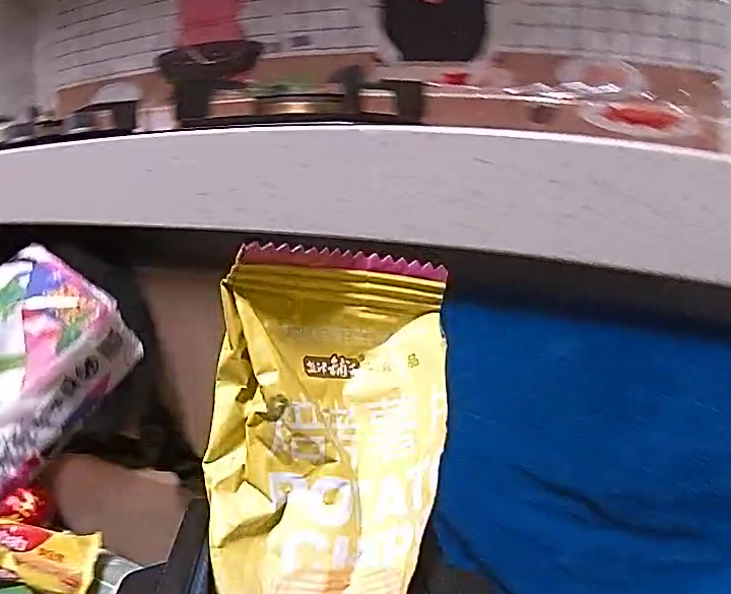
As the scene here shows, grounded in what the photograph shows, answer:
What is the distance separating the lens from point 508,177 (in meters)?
0.259

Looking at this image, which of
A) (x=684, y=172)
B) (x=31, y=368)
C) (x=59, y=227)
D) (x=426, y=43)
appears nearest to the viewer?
(x=31, y=368)

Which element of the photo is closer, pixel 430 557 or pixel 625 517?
pixel 430 557

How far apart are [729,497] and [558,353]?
0.379 ft

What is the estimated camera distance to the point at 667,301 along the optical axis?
0.261m

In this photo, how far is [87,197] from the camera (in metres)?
0.352

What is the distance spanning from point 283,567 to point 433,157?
0.210 metres

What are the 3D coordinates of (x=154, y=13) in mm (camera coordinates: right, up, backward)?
(-360, 513, -986)

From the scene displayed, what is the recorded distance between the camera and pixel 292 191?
29.9 cm

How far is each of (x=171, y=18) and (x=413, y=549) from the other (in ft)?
3.562

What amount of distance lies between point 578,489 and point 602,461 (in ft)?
0.066

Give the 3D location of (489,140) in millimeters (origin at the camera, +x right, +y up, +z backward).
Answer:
(53, 67, -258)

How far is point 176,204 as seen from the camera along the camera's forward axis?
12.89 inches

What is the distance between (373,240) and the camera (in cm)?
29.0

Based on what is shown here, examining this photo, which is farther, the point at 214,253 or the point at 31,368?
the point at 214,253

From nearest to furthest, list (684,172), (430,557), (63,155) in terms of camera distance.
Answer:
(430,557)
(684,172)
(63,155)

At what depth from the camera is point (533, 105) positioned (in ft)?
2.619

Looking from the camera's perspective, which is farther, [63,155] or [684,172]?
[63,155]

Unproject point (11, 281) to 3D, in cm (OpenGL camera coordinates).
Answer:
(-9.8, 0.6, -15.5)

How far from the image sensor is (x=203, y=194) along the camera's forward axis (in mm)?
319

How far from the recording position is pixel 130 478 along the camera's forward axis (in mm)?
433

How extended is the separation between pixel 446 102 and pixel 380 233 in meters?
0.619

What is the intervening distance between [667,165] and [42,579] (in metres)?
0.469
